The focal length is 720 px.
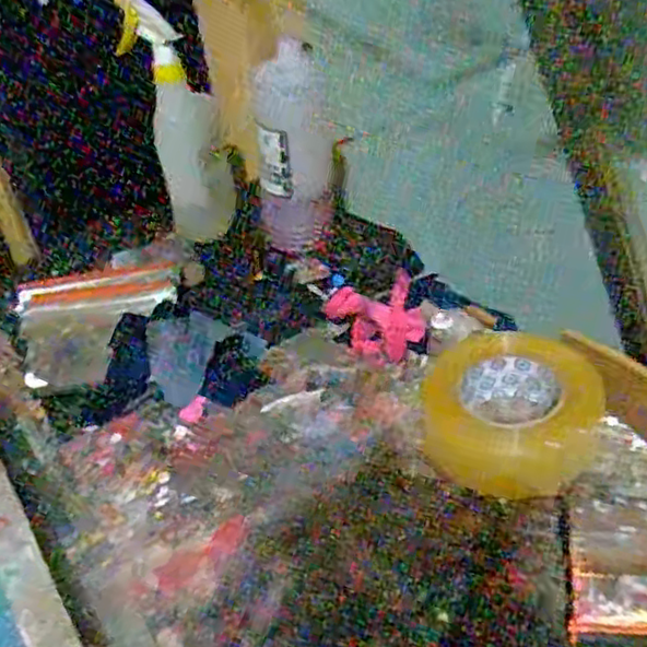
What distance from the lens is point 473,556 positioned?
0.522 m

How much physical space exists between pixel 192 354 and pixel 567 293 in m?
0.561

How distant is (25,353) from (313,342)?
276mm

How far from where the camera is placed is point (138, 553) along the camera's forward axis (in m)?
0.543

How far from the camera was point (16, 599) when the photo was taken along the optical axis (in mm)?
489

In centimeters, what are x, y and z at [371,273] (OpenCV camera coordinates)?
(5.2, -5.4, 78.9)

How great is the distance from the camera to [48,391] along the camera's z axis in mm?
666

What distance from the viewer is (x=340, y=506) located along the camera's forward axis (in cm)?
56.6

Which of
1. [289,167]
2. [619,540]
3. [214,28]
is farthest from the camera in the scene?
[214,28]

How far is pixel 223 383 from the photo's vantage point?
2.184 feet

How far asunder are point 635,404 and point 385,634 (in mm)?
274

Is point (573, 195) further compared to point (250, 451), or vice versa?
point (573, 195)

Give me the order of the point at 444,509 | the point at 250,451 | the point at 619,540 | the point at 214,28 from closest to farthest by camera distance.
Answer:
1. the point at 619,540
2. the point at 444,509
3. the point at 250,451
4. the point at 214,28

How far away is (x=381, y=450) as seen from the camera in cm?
60.5

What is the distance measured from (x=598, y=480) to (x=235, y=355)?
333 mm

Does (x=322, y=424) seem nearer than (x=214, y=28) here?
Yes

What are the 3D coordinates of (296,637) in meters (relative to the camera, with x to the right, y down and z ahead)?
(-0.018, 0.211, 0.486)

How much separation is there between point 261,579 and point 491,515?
177 mm

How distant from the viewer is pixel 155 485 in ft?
1.961

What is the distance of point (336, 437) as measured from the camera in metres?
0.619

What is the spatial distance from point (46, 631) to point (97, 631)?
0.032 meters

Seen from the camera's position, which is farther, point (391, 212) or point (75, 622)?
point (391, 212)

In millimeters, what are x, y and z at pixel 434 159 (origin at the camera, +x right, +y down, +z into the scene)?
(162, -240, 1054)
